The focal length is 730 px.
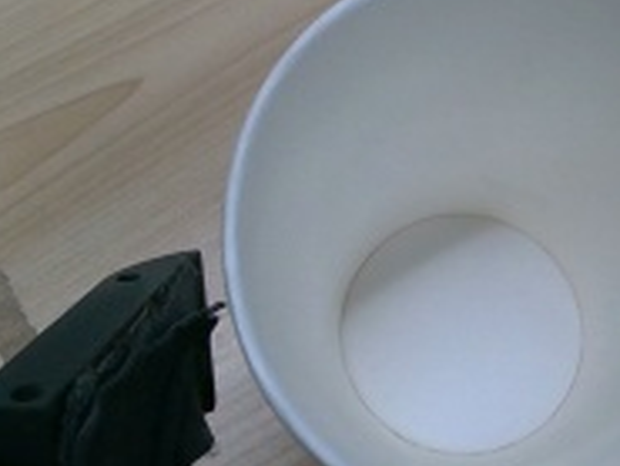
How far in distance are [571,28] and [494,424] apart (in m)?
0.086

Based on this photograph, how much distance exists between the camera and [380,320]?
160mm

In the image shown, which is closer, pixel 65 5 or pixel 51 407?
pixel 51 407

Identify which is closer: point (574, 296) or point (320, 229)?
point (320, 229)

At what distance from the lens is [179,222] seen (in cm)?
17.3

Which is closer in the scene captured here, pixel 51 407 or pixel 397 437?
pixel 51 407

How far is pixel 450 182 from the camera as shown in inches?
5.81

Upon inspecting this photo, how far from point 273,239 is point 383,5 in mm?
34

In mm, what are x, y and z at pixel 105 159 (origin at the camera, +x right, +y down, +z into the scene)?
(-46, -17, 181)

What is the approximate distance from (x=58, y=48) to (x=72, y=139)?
0.081 feet

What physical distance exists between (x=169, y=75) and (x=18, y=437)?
0.433ft

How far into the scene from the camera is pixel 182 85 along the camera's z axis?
0.185m

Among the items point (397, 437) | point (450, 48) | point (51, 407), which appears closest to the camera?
point (51, 407)

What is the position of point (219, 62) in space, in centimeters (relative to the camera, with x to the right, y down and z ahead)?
(-2.1, -4.1, 18.6)

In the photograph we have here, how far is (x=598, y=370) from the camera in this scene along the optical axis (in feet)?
0.420

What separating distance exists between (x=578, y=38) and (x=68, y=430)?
0.264ft

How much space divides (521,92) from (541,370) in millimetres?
67

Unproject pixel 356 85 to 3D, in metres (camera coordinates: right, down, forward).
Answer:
(0.007, -0.020, 0.099)

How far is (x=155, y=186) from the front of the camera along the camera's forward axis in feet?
0.581

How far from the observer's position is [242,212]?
0.259ft

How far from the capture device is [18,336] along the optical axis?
169 mm

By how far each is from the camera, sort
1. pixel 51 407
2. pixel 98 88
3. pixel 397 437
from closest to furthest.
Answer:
pixel 51 407 → pixel 397 437 → pixel 98 88

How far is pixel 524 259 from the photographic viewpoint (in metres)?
0.160
